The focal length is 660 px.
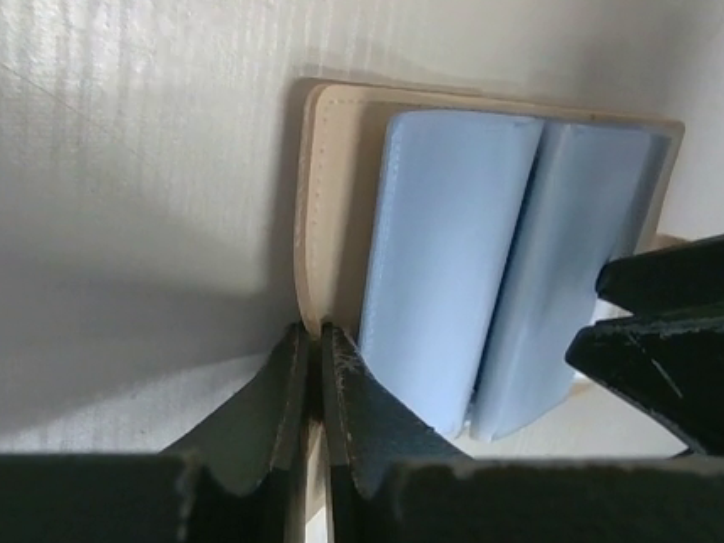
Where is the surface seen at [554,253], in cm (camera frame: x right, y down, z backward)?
(5.4, -0.5, -19.1)

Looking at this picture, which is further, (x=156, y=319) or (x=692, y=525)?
(x=156, y=319)

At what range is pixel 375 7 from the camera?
13.1 centimetres

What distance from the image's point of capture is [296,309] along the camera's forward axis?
14.6cm

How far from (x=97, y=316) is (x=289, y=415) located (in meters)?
0.045

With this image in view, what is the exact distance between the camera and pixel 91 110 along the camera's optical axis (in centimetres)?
10.2

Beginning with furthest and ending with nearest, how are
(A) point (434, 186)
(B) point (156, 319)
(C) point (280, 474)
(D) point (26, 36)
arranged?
(A) point (434, 186)
(B) point (156, 319)
(D) point (26, 36)
(C) point (280, 474)

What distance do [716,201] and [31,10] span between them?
0.880ft

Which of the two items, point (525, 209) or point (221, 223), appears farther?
point (525, 209)

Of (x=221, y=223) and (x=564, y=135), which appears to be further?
(x=564, y=135)

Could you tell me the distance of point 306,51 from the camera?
0.124 m

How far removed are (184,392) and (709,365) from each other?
125mm

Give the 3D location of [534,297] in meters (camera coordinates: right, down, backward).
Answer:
(0.049, 0.007, -0.191)

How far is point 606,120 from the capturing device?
19.9 centimetres

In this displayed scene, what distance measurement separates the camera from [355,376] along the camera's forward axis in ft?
0.360

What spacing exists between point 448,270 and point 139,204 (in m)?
0.078

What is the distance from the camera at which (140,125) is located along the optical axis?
108mm

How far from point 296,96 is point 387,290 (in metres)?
0.048

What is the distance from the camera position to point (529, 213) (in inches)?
7.09

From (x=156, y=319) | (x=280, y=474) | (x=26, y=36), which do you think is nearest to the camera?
(x=280, y=474)

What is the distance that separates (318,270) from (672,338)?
0.092 meters

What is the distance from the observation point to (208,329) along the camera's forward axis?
0.436 feet

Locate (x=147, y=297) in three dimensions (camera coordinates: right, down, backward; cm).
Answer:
(-4.0, 0.5, -12.1)
